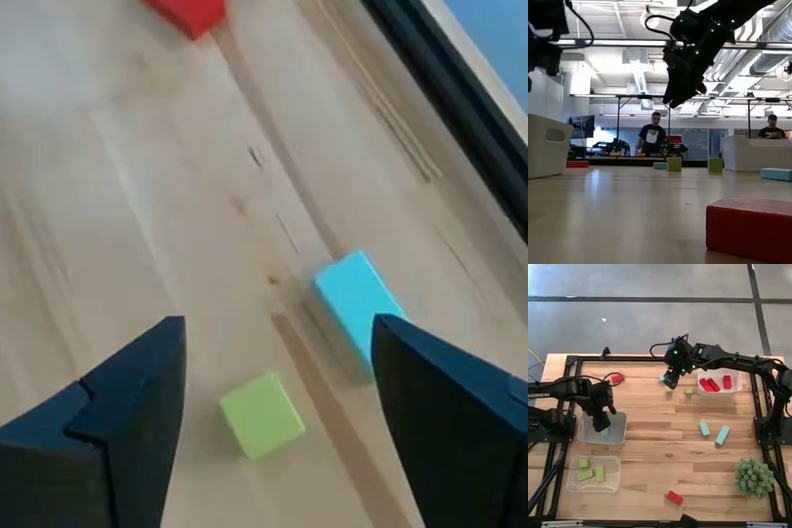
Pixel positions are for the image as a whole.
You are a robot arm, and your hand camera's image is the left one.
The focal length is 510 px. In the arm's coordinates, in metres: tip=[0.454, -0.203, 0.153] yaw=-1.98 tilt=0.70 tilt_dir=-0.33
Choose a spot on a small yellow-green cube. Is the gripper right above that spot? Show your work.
Small yellow-green cube: at (260, 413)
Spot straight below the gripper: (279, 383)
Gap right in the picture: about -0.009 m
Gap up in the picture: about -0.013 m
Picture right, in the arm's axes = (cos(yaw), sin(yaw)) = (cos(-1.98), sin(-1.98)) = (-0.398, -0.917)
Picture up, in the arm's axes = (-sin(yaw), cos(yaw)) = (0.917, -0.398)
Move = gap right * picture right + gap up * picture up = -0.009 * (-0.398, -0.917) + (-0.013) * (0.917, -0.398) = (-0.008, 0.013) m
New position = tip + move = (0.454, -0.203) + (-0.008, 0.013) = (0.446, -0.190) m
Length of the move = sqrt((-0.008)^2 + 0.013^2) = 0.015 m
Lined up (within 0.02 m)? 0.015 < 0.02, so yes
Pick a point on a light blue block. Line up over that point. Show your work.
Light blue block: at (358, 306)
Spot straight below the gripper: (279, 383)
Gap right in the picture: about 0.041 m
Gap up in the picture: about 0.039 m
Picture right, in the arm's axes = (cos(yaw), sin(yaw)) = (cos(-1.98), sin(-1.98)) = (-0.398, -0.917)
Picture up, in the arm's axes = (-sin(yaw), cos(yaw)) = (0.917, -0.398)
Move = gap right * picture right + gap up * picture up = 0.041 * (-0.398, -0.917) + 0.039 * (0.917, -0.398) = (0.019, -0.053) m
New position = tip + move = (0.454, -0.203) + (0.019, -0.053) = (0.473, -0.256) m
Length of the move = sqrt(0.019^2 + (-0.053)^2) = 0.056 m
Lined up already (within 0.02 m)? 0.056 >= 0.02, so no
